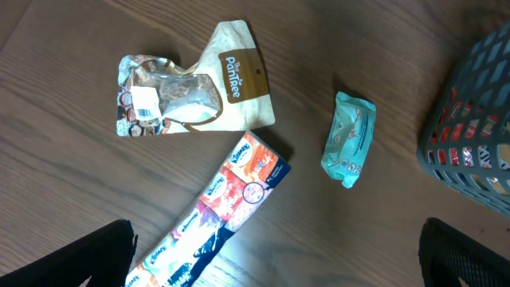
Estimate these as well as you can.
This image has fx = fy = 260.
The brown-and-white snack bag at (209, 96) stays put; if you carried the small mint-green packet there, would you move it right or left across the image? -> left
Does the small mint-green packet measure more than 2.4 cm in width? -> yep
